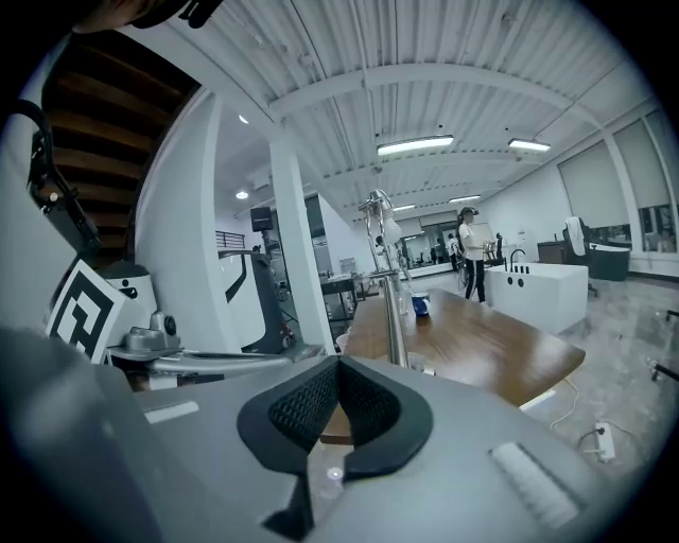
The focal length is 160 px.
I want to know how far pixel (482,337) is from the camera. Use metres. Around 0.341 m.
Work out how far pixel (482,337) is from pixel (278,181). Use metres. About 1.886 m.
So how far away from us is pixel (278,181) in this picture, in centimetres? It's about 144.5 cm away.
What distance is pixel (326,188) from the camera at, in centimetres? Somewhere near 289.5 cm.
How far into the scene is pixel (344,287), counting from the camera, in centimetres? The depth is 193.9 cm.
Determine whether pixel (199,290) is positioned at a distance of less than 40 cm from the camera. no
